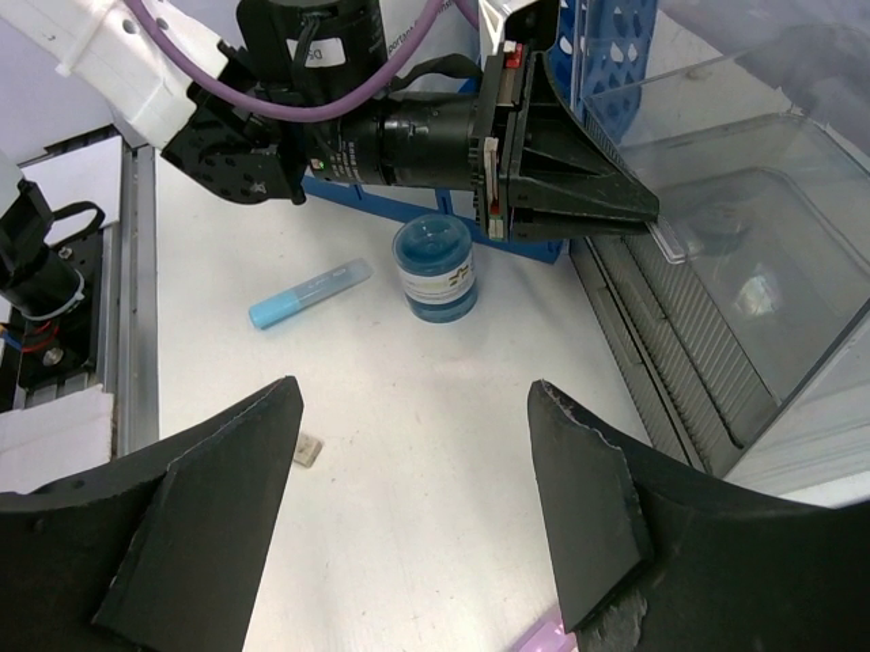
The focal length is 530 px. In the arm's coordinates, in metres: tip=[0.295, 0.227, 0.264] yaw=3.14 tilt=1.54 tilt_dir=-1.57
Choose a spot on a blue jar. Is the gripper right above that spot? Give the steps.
Blue jar: pixel (432, 254)
Going straight down, the gripper lands at: (472, 588)
Gap right in the picture: about -0.017 m
Gap up in the picture: about 0.226 m
Picture right, in the arm's axes = (cos(yaw), sin(yaw)) = (cos(3.14), sin(3.14)) = (-1.000, 0.002)
Picture up, in the arm's axes = (-sin(yaw), cos(yaw)) = (-0.002, -1.000)
Move = gap right * picture right + gap up * picture up = -0.017 * (-1.000, 0.002) + 0.226 * (-0.002, -1.000) = (0.017, -0.226) m
Target = tip + move = (0.295, 0.227) + (0.017, -0.226) = (0.312, 0.001) m
Length of the move = sqrt(0.017^2 + (-0.226)^2) = 0.227 m
Lined up (within 0.02 m)? 0.227 >= 0.02, so no
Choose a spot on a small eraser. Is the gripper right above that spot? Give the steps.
Small eraser: pixel (309, 447)
Going straight down, the gripper lands at: (472, 588)
Gap right in the picture: about -0.120 m
Gap up in the picture: about 0.100 m
Picture right, in the arm's axes = (cos(yaw), sin(yaw)) = (cos(3.14), sin(3.14)) = (-1.000, 0.002)
Picture up, in the arm's axes = (-sin(yaw), cos(yaw)) = (-0.002, -1.000)
Move = gap right * picture right + gap up * picture up = -0.120 * (-1.000, 0.002) + 0.100 * (-0.002, -1.000) = (0.120, -0.100) m
Target = tip + move = (0.295, 0.227) + (0.120, -0.100) = (0.415, 0.127) m
Length of the move = sqrt(0.120^2 + (-0.100)^2) = 0.156 m
Lined up (within 0.02 m)? 0.156 >= 0.02, so no
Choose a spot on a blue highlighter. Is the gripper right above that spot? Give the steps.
Blue highlighter: pixel (324, 285)
Going straight down, the gripper lands at: (472, 588)
Gap right in the picture: about -0.127 m
Gap up in the picture: about 0.259 m
Picture right, in the arm's axes = (cos(yaw), sin(yaw)) = (cos(3.14), sin(3.14)) = (-1.000, 0.002)
Picture up, in the arm's axes = (-sin(yaw), cos(yaw)) = (-0.002, -1.000)
Move = gap right * picture right + gap up * picture up = -0.127 * (-1.000, 0.002) + 0.259 * (-0.002, -1.000) = (0.126, -0.259) m
Target = tip + move = (0.295, 0.227) + (0.126, -0.259) = (0.421, -0.032) m
Length of the move = sqrt(0.126^2 + (-0.259)^2) = 0.288 m
Lined up (within 0.02 m)? 0.288 >= 0.02, so no
